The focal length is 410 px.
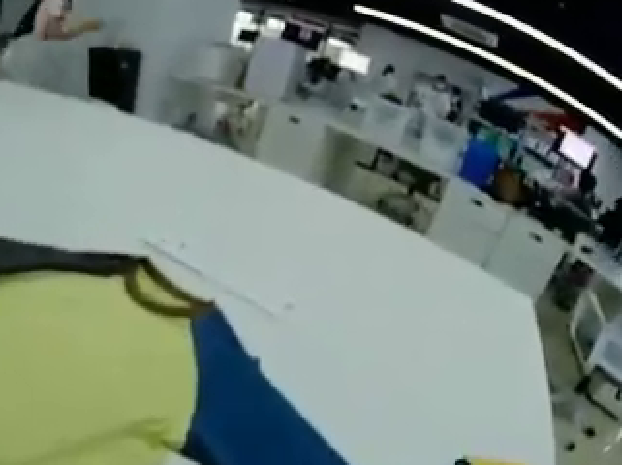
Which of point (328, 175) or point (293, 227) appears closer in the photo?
point (293, 227)

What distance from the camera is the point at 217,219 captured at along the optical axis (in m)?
0.763

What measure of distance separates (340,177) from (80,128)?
89.76 inches

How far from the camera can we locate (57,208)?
0.619 metres

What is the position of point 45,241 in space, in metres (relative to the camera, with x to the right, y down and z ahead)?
(-0.394, 0.003, 0.525)

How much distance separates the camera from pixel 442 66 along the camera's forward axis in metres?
6.563

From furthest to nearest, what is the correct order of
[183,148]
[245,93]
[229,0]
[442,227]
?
[229,0], [245,93], [442,227], [183,148]

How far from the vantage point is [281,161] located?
8.426ft

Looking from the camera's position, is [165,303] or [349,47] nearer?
[165,303]

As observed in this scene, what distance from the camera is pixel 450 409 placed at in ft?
1.650

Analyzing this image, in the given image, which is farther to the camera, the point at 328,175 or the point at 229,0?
the point at 229,0

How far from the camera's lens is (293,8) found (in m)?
6.532

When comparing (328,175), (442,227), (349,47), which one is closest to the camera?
(442,227)

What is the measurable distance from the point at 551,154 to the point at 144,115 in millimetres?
5702

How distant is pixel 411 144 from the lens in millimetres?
2409

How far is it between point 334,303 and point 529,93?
23.811 feet

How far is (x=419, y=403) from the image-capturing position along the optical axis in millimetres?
494

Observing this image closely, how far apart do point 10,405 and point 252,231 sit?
0.541m

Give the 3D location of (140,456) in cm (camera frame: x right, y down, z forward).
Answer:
(-14.2, 19.5, 29.5)

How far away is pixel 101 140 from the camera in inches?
39.31

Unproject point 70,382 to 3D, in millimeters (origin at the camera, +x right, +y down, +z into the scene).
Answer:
(-232, 145, 332)

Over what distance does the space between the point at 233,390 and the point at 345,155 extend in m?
2.765

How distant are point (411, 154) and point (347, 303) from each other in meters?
1.874
